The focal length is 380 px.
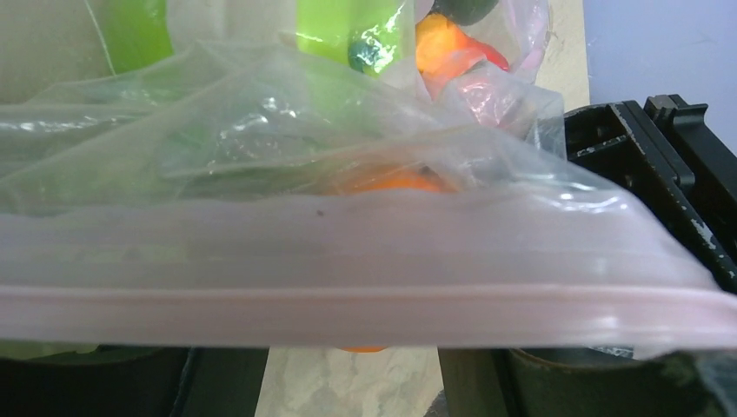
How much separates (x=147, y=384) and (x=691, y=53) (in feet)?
1.70

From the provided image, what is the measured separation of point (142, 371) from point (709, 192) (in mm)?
161

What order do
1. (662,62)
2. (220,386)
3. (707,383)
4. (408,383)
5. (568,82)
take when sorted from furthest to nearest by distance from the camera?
(662,62), (568,82), (408,383), (220,386), (707,383)

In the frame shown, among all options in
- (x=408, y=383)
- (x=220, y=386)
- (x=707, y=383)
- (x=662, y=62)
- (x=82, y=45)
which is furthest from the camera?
(x=662, y=62)

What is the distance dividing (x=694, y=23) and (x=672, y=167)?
0.36 m

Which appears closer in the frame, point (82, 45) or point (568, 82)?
point (82, 45)

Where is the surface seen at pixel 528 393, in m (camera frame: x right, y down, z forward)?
(0.023, 0.027, 0.055)

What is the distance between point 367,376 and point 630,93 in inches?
17.33

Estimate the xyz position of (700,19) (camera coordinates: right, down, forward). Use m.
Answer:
(0.317, -0.185, 0.360)

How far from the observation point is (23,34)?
0.10m

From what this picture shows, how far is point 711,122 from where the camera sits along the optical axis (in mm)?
398

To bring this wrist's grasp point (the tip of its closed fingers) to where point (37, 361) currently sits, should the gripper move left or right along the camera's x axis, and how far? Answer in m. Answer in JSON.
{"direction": "left", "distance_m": 0.029}

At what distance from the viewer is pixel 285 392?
182 mm

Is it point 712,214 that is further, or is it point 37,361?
point 712,214

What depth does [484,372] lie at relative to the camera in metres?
0.08

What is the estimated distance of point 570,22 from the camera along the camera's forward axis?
34.8 centimetres

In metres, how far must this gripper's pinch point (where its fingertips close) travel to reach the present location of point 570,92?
0.33

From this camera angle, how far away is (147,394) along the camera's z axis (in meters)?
0.06

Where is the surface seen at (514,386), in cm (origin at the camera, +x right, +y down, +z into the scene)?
(2.3, 2.8, 6.0)

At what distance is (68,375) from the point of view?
45 mm

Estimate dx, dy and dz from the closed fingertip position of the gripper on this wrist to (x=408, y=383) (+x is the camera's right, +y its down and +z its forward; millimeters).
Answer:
(30, 91, 100)

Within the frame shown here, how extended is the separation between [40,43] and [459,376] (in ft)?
0.49

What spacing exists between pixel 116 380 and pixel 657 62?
523 mm

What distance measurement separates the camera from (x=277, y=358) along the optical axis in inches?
6.93

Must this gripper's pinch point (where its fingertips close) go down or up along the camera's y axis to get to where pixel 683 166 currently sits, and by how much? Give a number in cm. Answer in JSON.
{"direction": "up", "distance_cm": 3.9}

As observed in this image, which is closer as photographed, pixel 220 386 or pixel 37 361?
pixel 37 361

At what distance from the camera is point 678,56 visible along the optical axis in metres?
0.39
